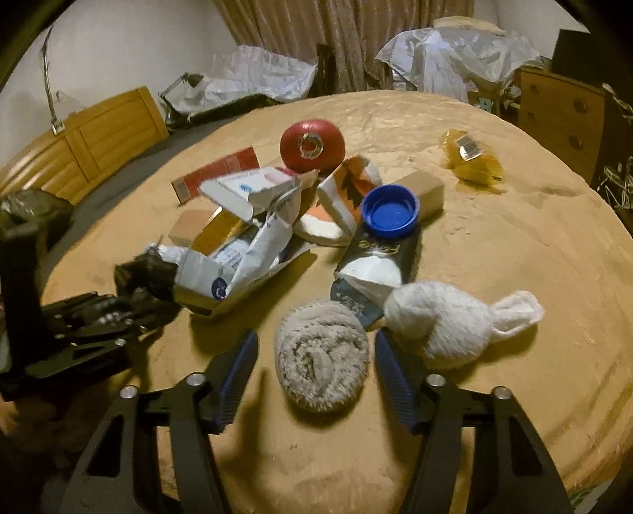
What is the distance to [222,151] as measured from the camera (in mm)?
513

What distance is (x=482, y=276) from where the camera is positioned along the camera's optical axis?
132 millimetres

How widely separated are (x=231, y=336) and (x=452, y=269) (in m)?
0.148

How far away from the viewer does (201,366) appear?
127 mm

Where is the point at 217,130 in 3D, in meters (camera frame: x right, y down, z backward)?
(-0.430, -0.602, -0.863)

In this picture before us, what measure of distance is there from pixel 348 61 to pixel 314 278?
94.15 inches

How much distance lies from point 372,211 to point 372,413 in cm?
11.5

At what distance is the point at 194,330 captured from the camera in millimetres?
148

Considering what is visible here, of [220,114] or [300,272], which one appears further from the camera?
[220,114]

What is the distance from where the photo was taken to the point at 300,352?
94 mm

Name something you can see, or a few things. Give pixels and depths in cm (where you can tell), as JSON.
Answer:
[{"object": "rolled grey sock", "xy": [322, 356], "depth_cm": 9.4}, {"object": "yellow wrapper", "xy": [471, 158], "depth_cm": 19.3}, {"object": "wooden headboard", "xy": [79, 146]}, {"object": "blue cap", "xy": [389, 211], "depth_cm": 14.3}, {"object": "white fluffy sock", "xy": [443, 320]}]

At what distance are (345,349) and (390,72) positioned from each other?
2.269m

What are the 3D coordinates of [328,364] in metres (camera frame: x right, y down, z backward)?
(0.005, 0.039, -0.093)

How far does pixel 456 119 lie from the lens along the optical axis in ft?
1.415

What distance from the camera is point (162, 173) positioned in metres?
0.539

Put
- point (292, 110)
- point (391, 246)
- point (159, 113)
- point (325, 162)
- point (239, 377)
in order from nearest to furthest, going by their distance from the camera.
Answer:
point (239, 377)
point (391, 246)
point (325, 162)
point (292, 110)
point (159, 113)

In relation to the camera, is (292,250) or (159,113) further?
(159,113)

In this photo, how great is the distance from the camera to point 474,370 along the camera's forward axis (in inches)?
3.79
